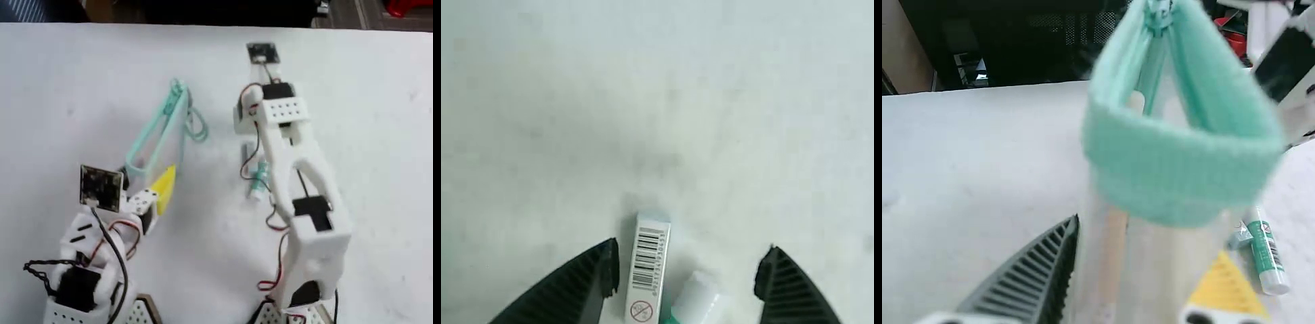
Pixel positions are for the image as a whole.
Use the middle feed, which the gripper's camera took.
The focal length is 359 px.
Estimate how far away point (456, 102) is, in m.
0.175
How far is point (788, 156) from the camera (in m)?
0.169
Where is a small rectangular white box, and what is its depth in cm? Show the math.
Location: (647, 280)
Opposite edges: (629, 278), (662, 283)
Size in the image = √((662 − 629)² + (283 − 278)²) = 33 px
Physical size ≈ 1.6 cm
Depth = focal length × physical size / size in the image = 359 × 1.6 / 33 = 17.4 cm
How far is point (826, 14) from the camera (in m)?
0.161
